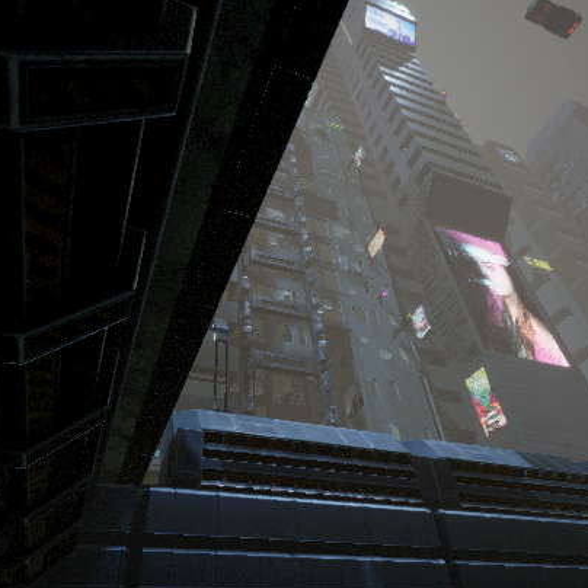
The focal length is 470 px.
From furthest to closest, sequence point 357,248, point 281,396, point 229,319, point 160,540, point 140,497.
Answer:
point 357,248 > point 281,396 > point 229,319 > point 140,497 > point 160,540

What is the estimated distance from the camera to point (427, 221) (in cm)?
4307

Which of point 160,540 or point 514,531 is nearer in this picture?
point 160,540

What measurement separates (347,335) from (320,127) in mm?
29087

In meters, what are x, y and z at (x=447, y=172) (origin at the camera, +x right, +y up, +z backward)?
(14.46, 11.51, -45.22)

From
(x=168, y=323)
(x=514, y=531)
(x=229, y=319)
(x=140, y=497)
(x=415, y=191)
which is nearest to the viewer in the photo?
(x=168, y=323)

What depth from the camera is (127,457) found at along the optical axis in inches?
287

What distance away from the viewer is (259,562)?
7701 mm

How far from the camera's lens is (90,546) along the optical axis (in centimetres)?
691

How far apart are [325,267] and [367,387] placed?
33.6ft

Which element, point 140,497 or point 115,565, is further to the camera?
point 140,497

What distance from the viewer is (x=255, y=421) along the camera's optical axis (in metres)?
10.5

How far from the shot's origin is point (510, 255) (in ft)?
147

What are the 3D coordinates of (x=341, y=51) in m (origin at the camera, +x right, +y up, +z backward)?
(7.24, 37.97, -74.16)

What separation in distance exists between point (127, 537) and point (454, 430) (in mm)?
28365

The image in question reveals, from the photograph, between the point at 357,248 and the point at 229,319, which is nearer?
the point at 229,319

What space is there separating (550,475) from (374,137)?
49.8m

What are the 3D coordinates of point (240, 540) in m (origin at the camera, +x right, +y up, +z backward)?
(-0.92, -4.21, -7.84)

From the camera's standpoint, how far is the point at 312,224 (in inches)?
1512

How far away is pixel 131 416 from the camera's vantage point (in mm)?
6382

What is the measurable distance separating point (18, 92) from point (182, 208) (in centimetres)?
260

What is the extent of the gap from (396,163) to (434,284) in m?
16.8

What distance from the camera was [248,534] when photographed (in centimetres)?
792
